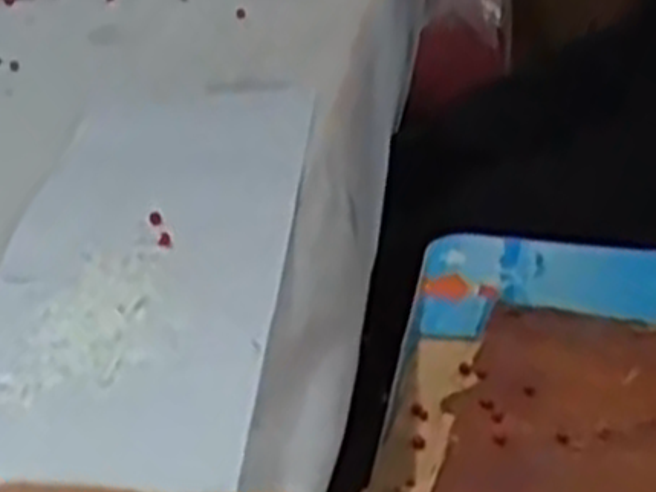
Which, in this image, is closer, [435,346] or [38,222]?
[38,222]

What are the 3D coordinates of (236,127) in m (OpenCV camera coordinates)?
(-0.057, -0.073, 0.755)

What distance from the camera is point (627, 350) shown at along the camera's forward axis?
878mm

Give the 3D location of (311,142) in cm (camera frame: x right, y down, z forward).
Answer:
(-1.0, -6.1, 72.1)

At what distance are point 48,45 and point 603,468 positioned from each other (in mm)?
500

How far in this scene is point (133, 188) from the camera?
2.258ft

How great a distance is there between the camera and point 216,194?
0.671m

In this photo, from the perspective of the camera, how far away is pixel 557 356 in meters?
0.863

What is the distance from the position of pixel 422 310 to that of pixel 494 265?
8.4 centimetres

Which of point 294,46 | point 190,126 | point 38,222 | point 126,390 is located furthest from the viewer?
point 294,46

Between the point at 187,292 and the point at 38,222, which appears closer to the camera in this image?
the point at 187,292

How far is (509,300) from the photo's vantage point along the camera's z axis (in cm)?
95.1

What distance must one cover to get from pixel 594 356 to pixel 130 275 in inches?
15.44

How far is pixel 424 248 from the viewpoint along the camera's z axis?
100.0cm

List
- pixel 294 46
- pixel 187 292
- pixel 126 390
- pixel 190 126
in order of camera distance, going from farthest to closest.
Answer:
pixel 294 46, pixel 190 126, pixel 187 292, pixel 126 390

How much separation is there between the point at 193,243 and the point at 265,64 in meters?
0.236

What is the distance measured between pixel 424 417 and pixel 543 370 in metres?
0.093

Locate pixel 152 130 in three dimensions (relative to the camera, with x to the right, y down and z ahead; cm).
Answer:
(-10.9, -7.2, 76.3)

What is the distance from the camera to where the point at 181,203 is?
0.664 metres

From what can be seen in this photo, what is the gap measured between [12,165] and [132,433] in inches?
11.28

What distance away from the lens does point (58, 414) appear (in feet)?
1.657

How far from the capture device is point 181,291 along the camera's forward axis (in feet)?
1.928

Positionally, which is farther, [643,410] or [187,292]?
[643,410]
